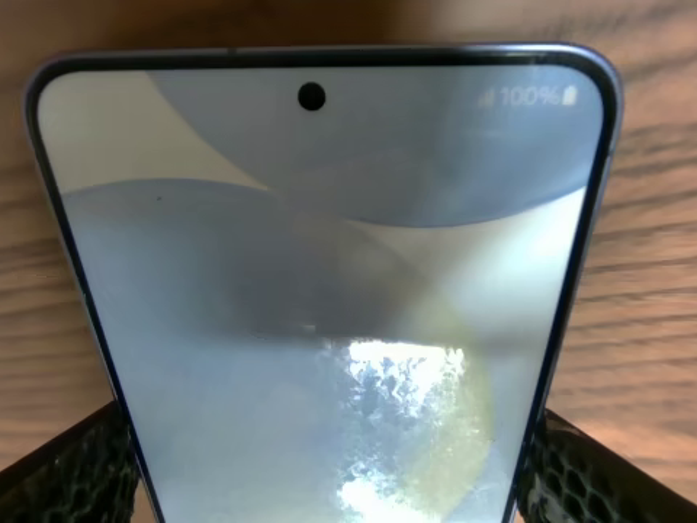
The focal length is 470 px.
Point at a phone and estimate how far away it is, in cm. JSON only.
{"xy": [325, 202], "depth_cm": 6.2}
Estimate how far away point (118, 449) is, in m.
0.082
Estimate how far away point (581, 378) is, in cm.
10.9
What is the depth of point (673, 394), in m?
0.110
